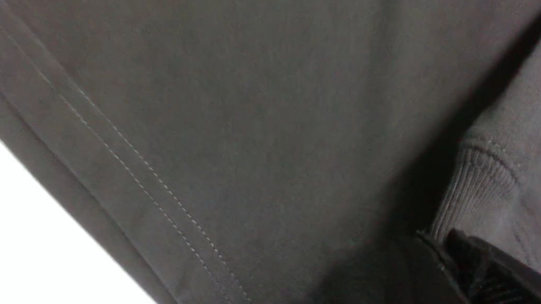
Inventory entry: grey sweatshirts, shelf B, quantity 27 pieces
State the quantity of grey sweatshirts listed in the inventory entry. 27 pieces
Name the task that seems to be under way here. Probably handling a garment
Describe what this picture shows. A close-up of dark grey fabric with a double row of stitching on the left, a ribbed cuff at the lower right, a dark object at the bottom, and a bright white area in the lower left corner.
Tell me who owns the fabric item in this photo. The photo doesn't show who owns it, so I can't tell.
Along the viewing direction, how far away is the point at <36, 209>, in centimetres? Somewhere near 16.9 centimetres.
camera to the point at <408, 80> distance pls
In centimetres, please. Looks like 17.4 centimetres.
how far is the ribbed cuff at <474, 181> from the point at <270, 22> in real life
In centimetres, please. Estimated: 8.9 centimetres.
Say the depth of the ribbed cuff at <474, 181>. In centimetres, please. Estimated at 16.4 centimetres.
